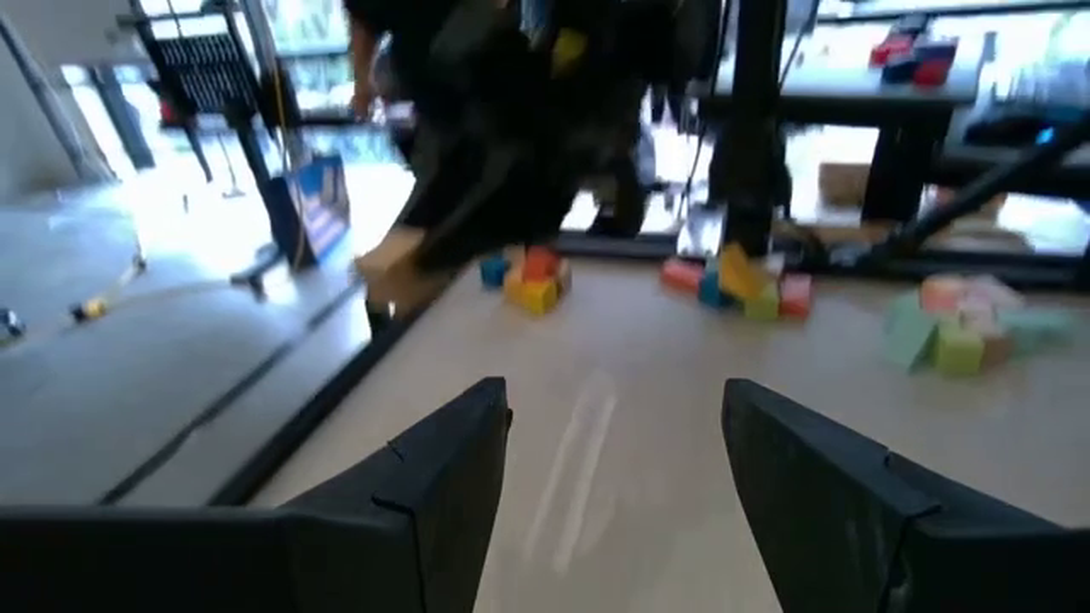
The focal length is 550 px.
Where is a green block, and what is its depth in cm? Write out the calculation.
Pixel: (959, 346)
Edge pixels: (959, 327), (959, 375)
Size in the image = 375 − 327 = 48 px
True size ≈ 4.3 cm
Depth = focal length × true size ÷ size in the image = 550 × 4.3 ÷ 48 = 49.3 cm
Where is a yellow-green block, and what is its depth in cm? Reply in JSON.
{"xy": [762, 307], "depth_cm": 59.1}
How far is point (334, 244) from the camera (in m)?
3.113
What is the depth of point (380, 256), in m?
0.266
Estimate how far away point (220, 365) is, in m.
2.231
